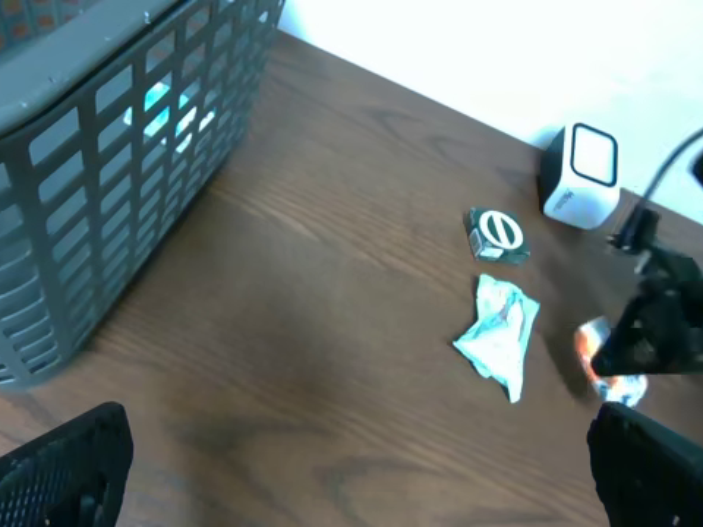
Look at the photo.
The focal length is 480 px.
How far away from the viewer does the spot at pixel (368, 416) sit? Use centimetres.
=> roughly 40.1 centimetres
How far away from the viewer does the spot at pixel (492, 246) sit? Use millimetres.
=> roughly 533 millimetres
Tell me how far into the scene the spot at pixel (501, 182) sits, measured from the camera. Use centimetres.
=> roughly 64.8 centimetres
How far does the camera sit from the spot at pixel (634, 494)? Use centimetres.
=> roughly 7.7 centimetres
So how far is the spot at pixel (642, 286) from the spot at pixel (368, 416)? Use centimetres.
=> roughly 24.2 centimetres
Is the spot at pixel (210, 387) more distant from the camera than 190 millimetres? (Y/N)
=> Y
